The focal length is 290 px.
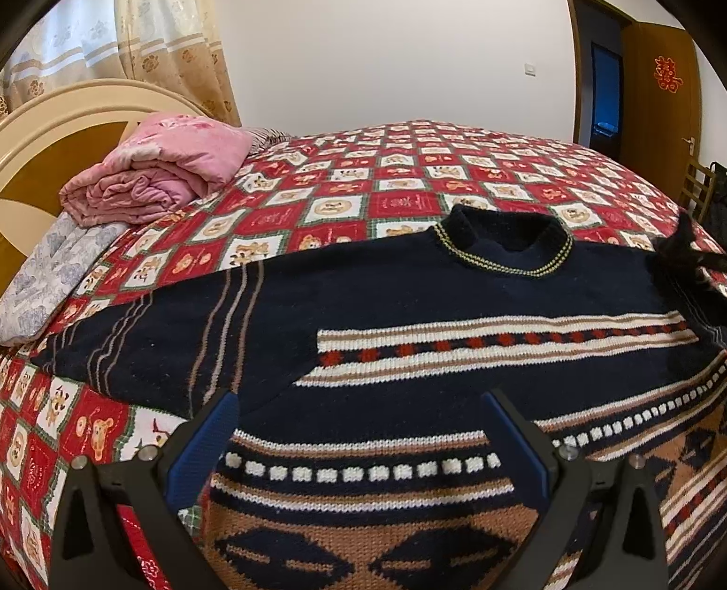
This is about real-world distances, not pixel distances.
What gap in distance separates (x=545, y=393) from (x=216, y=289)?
304 mm

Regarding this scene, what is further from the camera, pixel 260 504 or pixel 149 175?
pixel 149 175

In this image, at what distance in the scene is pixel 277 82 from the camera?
4.724 feet

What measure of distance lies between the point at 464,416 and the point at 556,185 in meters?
0.538

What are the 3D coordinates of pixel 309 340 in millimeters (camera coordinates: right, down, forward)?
(-39, 33, 201)

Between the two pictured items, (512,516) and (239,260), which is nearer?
(512,516)

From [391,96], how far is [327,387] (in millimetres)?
1947

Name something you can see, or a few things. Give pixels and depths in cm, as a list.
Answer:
- bed [403,177]: 48.5 cm

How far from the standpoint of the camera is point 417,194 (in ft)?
1.304

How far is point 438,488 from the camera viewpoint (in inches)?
4.49

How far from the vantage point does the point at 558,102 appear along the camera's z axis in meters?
1.424

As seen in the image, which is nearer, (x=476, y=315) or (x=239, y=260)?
(x=476, y=315)

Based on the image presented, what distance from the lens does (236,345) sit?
205 mm

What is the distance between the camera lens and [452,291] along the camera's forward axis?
0.766 ft

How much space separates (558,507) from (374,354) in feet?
0.498

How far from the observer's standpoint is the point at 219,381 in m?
0.174

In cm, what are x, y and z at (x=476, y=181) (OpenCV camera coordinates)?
(20.5, -20.7, 46.6)

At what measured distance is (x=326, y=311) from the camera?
0.225 meters
